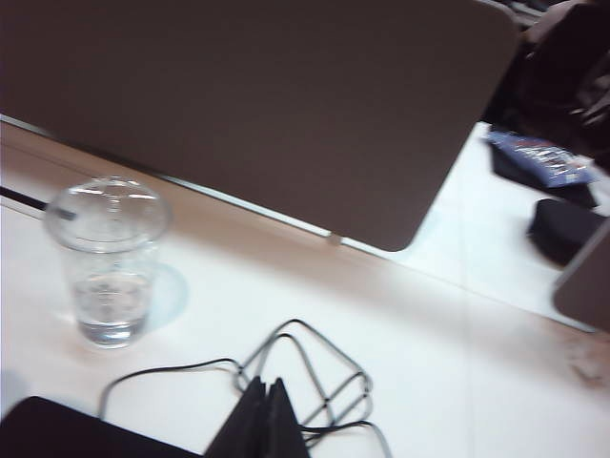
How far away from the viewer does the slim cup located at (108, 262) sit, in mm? 341
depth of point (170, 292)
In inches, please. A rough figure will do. 19
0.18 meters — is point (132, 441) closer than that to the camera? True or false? false
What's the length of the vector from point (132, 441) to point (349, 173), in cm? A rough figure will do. 36
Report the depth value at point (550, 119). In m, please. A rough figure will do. 2.75
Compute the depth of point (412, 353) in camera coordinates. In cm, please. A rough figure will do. 51
